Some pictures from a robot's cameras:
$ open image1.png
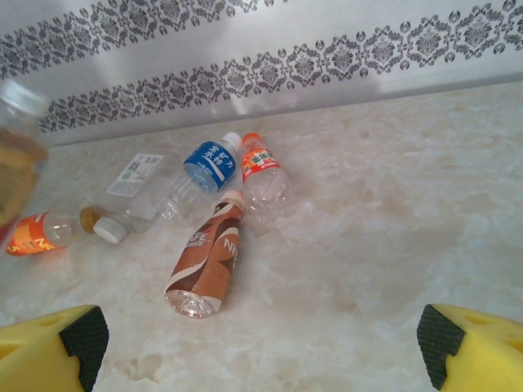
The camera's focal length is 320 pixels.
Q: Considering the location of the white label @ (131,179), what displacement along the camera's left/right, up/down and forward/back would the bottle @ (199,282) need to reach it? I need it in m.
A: Left 0.133 m / up 0.110 m / forward 0.167 m.
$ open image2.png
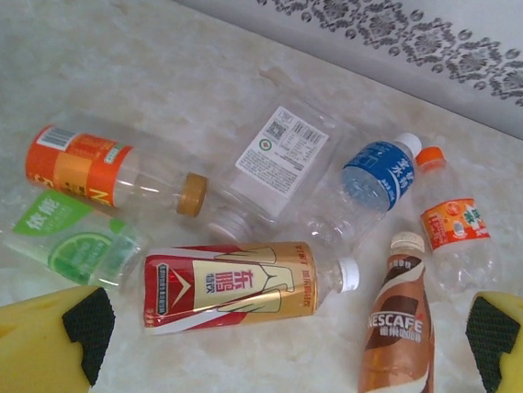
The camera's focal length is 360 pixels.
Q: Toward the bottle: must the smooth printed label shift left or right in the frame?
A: Right.
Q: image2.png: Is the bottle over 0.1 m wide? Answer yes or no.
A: No.
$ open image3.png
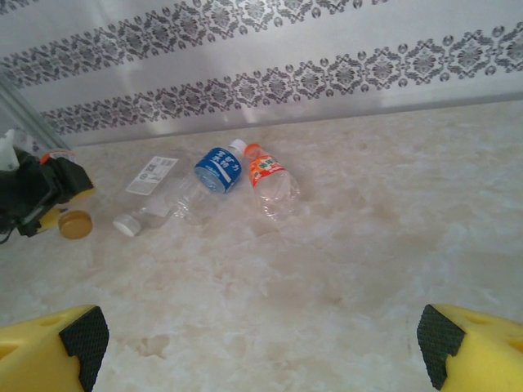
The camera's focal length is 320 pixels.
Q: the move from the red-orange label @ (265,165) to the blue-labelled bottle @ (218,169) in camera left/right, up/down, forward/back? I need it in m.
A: Left 0.071 m / down 0.003 m / forward 0.034 m.
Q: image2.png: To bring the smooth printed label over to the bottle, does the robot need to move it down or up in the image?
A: Down.
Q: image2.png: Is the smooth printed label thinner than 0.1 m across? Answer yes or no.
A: Yes.
